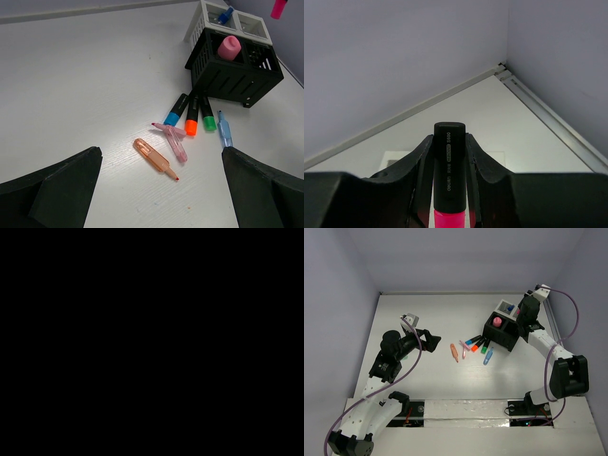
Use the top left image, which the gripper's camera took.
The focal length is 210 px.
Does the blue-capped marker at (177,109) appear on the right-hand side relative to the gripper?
yes
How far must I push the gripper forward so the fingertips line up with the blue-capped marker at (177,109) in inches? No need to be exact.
10 inches
